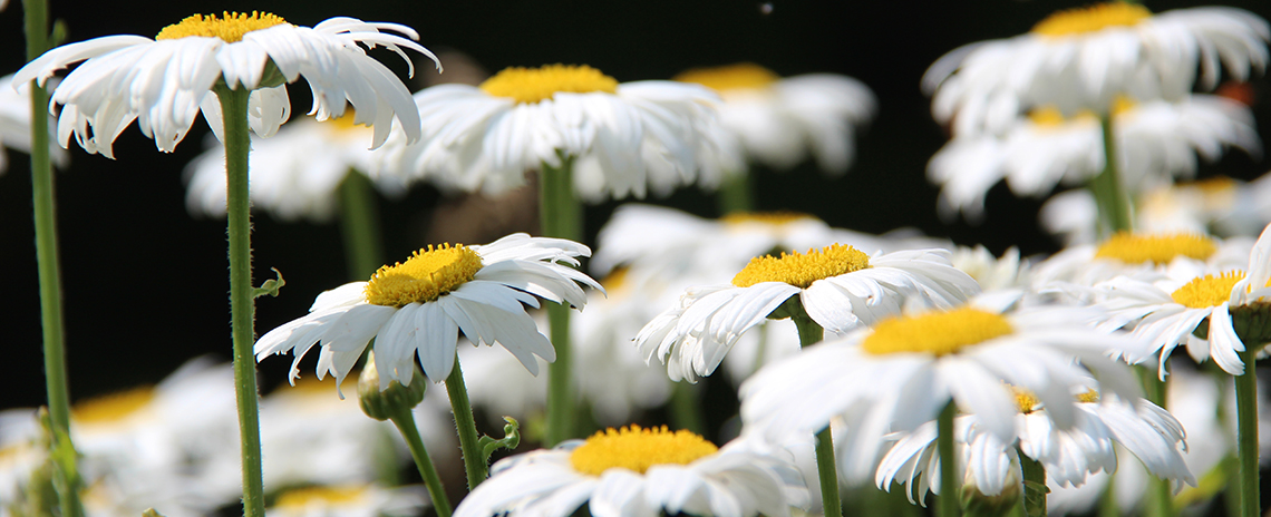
From this vantage point, how far off is the white daisy flower located at (224, 61) in cm? Answer: approx. 27.6 centimetres
What's your best estimate of how long the yellow flower center located at (638, 450) is in cm? Answer: approx. 2.6 centimetres
The yellow pollen disc located at (935, 332) length in cm? Answer: approx. 2.4 centimetres
How long is the white daisy flower located at (224, 61) in cm? Answer: approx. 8.1 centimetres
